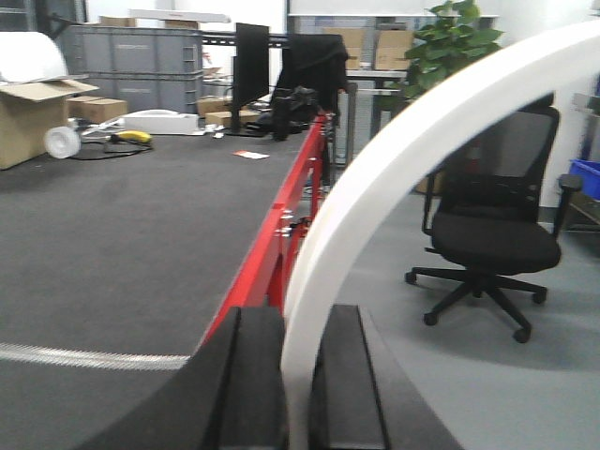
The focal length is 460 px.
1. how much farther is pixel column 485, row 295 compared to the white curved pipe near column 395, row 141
It's 2.20 m farther away.
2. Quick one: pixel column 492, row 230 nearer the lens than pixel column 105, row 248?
No.
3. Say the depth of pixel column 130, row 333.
I'd say 0.67 m.
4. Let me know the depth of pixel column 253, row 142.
Looks like 1.93 m.
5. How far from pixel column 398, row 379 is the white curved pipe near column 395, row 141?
0.04 m
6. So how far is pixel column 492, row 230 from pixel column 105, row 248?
Around 1.67 m, point to point.
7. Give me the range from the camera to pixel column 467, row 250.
I'd say 1.84 m.
